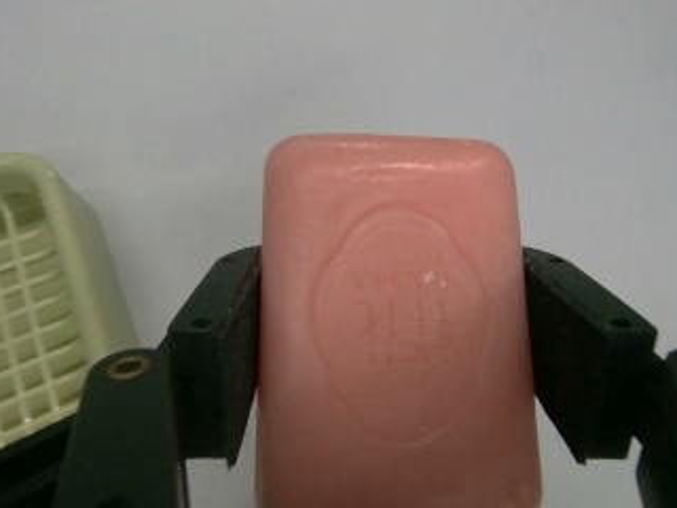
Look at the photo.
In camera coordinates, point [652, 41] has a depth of 26.2 centimeters.
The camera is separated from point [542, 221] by 20.9 centimeters.
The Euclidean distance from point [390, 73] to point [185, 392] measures 21.0 centimeters.
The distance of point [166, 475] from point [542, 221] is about 20.0 centimeters.
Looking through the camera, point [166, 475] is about 4.8 centimeters away.
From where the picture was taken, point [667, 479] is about 6.3 centimeters away.
